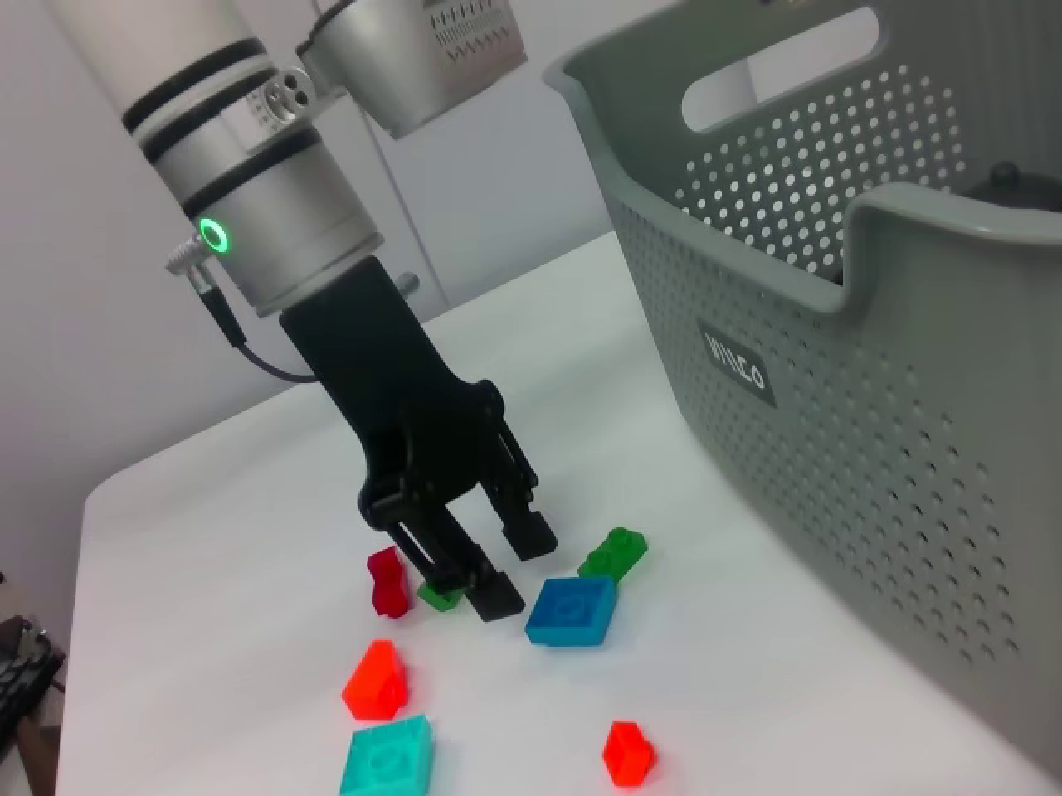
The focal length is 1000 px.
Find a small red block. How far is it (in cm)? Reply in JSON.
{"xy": [628, 755], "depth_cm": 35.1}
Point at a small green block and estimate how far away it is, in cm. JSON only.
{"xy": [624, 546], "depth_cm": 45.3}
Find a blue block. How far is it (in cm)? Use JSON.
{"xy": [573, 609], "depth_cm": 42.5}
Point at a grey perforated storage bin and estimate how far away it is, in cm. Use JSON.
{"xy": [880, 407], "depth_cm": 27.6}
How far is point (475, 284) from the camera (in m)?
0.826
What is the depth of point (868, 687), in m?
0.356
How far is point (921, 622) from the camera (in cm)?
32.5
